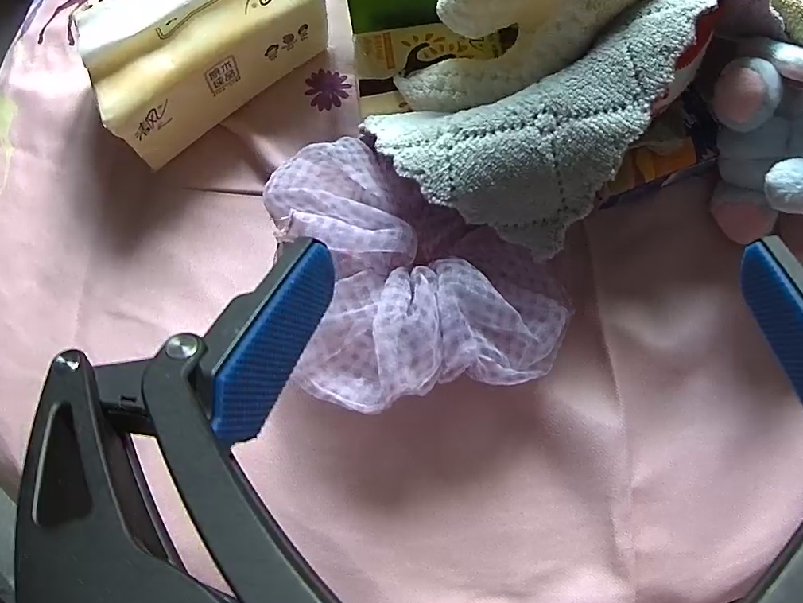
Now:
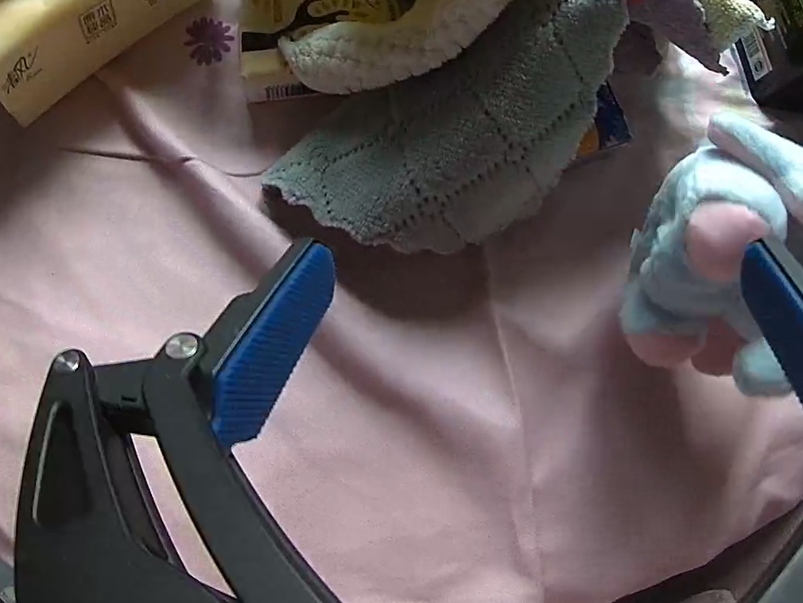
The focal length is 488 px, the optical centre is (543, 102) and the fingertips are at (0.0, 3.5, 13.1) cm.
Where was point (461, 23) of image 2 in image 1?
[553, 53]
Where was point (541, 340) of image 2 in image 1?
[648, 345]
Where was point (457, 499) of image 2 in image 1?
[557, 497]
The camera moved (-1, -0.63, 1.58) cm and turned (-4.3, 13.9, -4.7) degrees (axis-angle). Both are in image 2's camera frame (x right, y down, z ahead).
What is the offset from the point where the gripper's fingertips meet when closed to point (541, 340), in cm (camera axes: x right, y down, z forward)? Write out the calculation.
Match in image 1: (648, 345)
Lens distortion: too large to triangulate
Depth by eye ≈ 18.4 cm
Right of the camera ≈ -0.1 cm
Down from the camera ≈ 9.8 cm
Offset = (right, down, depth) - fingertips = (-0.1, 9.8, 18.4) - (0.0, 3.5, 13.1) = (-0.1, 6.3, 5.3) cm
Between the fingers? no
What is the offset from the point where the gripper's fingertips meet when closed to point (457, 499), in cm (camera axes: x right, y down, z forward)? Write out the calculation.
Match in image 1: (557, 497)
Lens distortion: too large to triangulate
Depth by eye ≈ 13.5 cm
Right of the camera ≈ -3.2 cm
Down from the camera ≈ 14.7 cm
Offset = (right, down, depth) - fingertips = (-3.2, 14.7, 13.5) - (0.0, 3.5, 13.1) = (-3.2, 11.2, 0.4) cm
Between the fingers? no
